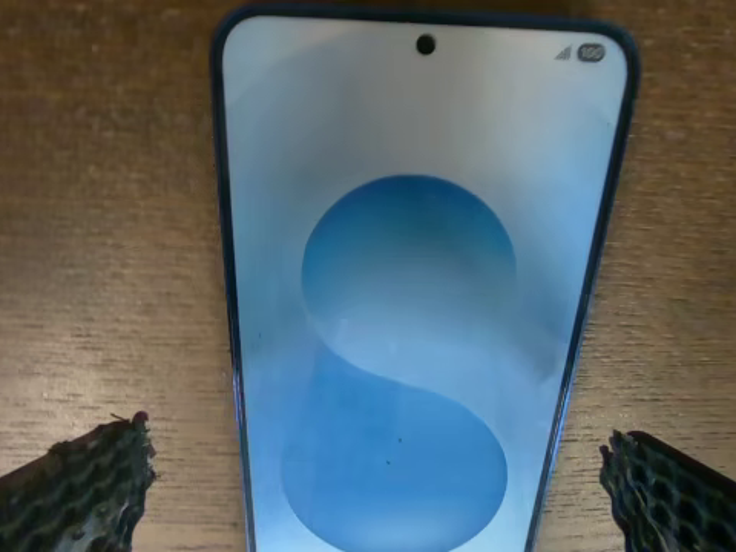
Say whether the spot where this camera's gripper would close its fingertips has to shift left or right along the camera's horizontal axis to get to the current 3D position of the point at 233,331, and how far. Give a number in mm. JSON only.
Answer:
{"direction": "left", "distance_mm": 33}

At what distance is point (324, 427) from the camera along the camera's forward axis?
119 millimetres

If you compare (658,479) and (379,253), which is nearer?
(658,479)

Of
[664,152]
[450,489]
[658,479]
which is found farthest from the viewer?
[450,489]

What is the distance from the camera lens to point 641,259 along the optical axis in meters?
0.11

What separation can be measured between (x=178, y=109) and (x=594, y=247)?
0.09 m

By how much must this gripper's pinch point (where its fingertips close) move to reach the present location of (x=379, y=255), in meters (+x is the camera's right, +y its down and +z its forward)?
(0.000, -0.038, 0.007)

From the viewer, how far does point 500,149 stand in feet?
0.31

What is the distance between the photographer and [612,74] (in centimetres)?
9.0

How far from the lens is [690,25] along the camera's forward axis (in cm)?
9.2

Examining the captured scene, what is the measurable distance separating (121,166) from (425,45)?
0.222 ft

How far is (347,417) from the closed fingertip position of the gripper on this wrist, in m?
0.02

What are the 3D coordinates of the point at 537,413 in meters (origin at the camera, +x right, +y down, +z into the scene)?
(0.040, 0.033, 0.116)

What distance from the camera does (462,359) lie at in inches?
4.35

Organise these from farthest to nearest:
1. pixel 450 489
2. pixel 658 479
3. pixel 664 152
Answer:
pixel 450 489, pixel 664 152, pixel 658 479

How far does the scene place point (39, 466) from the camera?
79 mm

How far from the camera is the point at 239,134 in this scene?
0.315 ft

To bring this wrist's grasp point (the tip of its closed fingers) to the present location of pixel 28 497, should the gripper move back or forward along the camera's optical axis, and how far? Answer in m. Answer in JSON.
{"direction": "back", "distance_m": 0.022}

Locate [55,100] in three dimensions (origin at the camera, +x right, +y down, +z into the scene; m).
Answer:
(-0.063, -0.036, 0.103)

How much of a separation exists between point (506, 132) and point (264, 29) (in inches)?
1.89

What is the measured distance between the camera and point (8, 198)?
0.11 metres

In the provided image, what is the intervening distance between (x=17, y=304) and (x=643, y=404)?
0.15 metres

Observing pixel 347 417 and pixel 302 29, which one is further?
pixel 347 417

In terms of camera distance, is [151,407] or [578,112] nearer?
[578,112]

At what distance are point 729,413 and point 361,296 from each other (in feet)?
0.33

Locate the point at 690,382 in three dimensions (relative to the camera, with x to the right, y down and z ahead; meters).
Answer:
(0.080, 0.027, 0.120)

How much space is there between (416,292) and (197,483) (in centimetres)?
8.4
